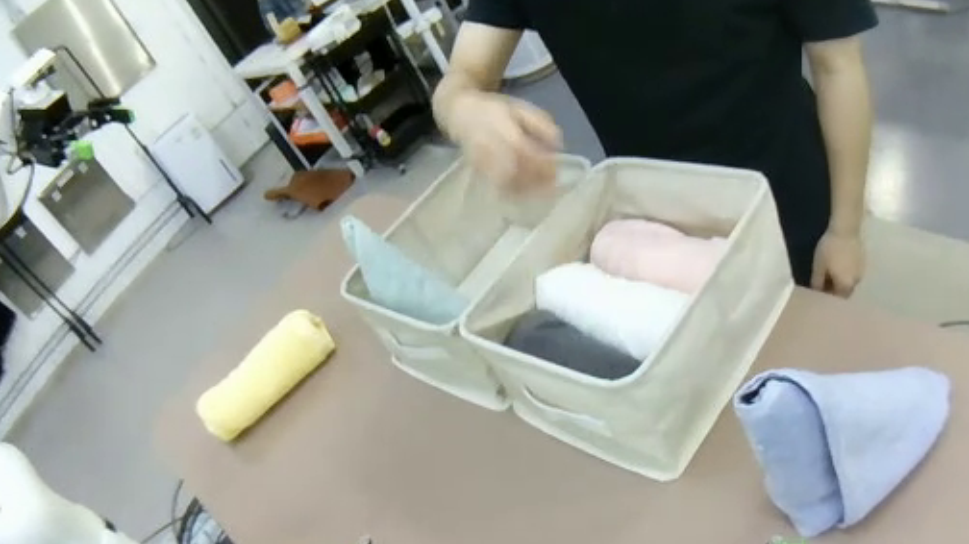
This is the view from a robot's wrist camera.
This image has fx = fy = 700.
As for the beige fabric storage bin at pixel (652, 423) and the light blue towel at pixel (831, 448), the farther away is the beige fabric storage bin.
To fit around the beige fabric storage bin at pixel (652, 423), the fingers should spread 10.2 inches.
